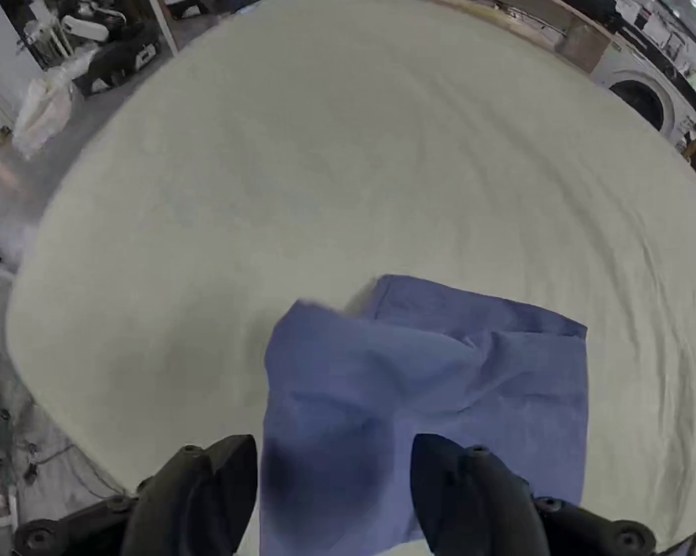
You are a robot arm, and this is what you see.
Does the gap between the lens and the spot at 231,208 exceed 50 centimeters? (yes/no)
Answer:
no
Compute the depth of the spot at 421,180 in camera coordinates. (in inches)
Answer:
9.5 inches
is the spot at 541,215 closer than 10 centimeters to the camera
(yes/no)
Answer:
no
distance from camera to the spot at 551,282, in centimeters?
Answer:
21.6 centimeters
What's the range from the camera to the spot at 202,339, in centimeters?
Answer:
19.5 centimeters
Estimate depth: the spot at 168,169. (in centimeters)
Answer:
24.3 centimeters
